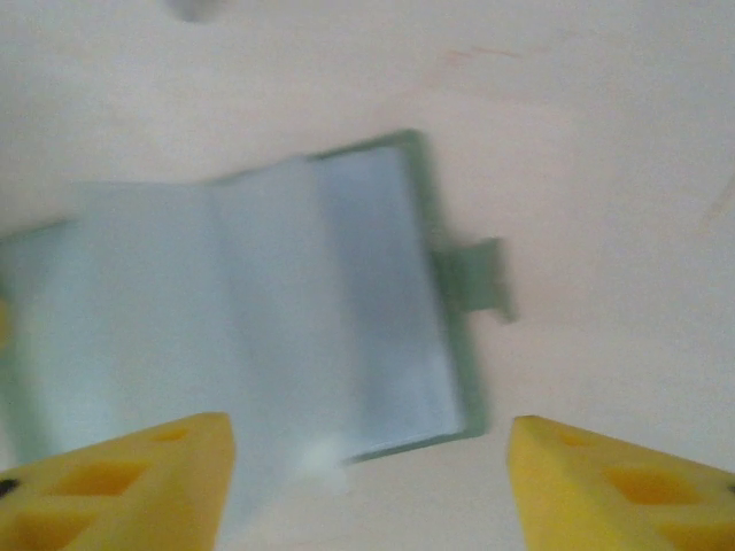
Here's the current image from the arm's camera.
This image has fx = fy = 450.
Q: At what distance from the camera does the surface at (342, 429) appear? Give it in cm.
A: roughly 15.8 centimeters
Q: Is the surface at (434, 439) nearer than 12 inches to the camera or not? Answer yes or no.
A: yes
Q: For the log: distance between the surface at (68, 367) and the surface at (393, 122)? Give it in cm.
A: roughly 13.5 centimeters
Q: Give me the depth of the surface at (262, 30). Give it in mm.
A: roughly 139 millimeters
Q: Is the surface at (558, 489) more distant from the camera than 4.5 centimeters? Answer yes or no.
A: yes
